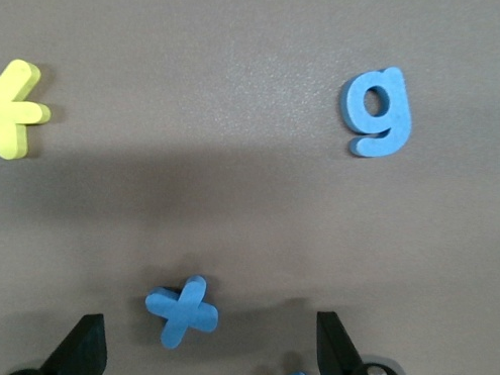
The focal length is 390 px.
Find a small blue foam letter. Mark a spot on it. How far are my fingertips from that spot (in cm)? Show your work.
Where the fingertips would meet: at (210, 326), depth ≈ 16.4 cm
Small blue foam letter: at (390, 125), depth ≈ 14.9 cm
Ahead = object depth − fingertip depth = 14.9 − 16.4 = -1.5 cm
Right of the fingertips ≈ 7.0 cm
Down from the fingertips ≈ -8.2 cm
Total distance = √(ahead² + right² + down²) = √((-1.5)² + 7.0² + (-8.2)²) = 10.9 cm
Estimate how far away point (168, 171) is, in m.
0.154
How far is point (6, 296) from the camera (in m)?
0.157
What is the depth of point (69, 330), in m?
0.159
